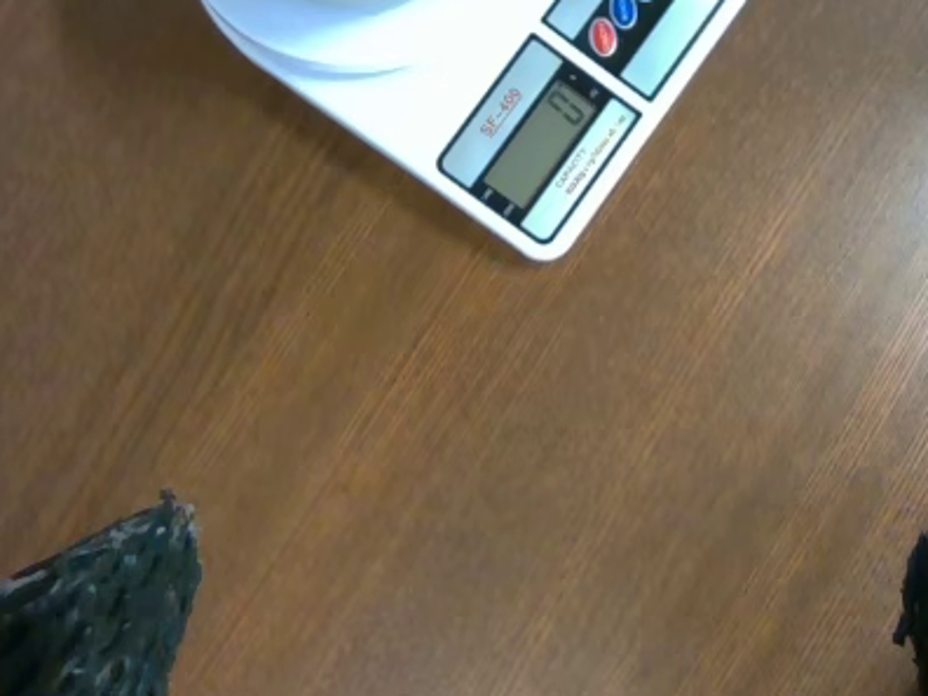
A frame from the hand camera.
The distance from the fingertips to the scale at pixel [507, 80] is 24.2 centimeters.
